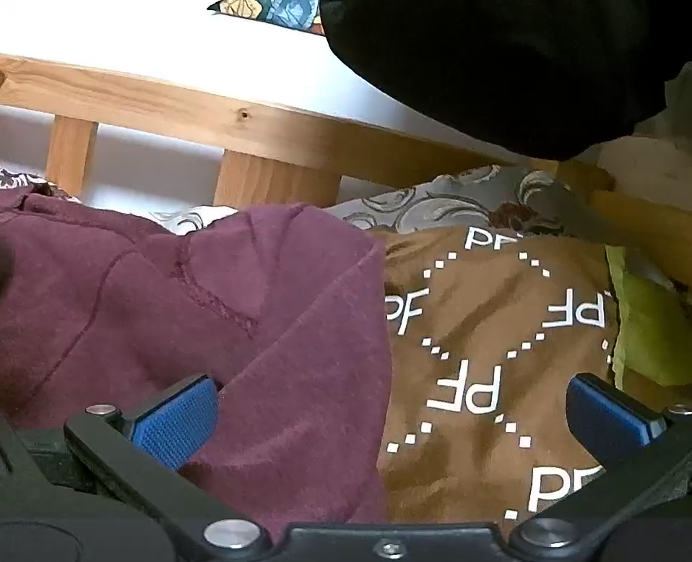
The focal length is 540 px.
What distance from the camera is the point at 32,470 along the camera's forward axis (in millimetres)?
67

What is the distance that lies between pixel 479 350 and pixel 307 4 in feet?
1.458

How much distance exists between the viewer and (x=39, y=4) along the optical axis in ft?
1.620

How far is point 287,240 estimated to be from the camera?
31.5cm

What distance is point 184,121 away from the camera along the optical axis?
0.485 meters

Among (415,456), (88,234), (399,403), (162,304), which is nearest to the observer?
(415,456)

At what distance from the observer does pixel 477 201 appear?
0.389 meters

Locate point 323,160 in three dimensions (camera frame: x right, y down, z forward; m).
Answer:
(-0.022, -0.114, 0.507)

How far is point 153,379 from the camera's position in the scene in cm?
25.4

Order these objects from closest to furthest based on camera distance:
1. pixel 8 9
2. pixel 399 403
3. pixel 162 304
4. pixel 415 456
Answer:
pixel 415 456, pixel 399 403, pixel 162 304, pixel 8 9

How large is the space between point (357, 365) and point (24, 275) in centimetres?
22.0

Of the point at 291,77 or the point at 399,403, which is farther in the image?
the point at 291,77

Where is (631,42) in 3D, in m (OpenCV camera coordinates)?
(0.147, -0.123, 0.232)

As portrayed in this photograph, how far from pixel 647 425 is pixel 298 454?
14.4 centimetres

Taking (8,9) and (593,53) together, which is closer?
(593,53)

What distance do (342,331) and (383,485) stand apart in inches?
2.84

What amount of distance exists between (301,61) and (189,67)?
123mm

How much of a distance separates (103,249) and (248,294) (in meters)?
0.097

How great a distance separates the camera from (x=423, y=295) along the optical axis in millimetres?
286

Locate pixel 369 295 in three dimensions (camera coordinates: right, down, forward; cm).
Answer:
(1.1, 0.7, 25.0)

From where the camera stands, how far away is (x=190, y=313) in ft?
0.885

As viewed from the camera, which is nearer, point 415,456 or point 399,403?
point 415,456

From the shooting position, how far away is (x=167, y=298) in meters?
0.275
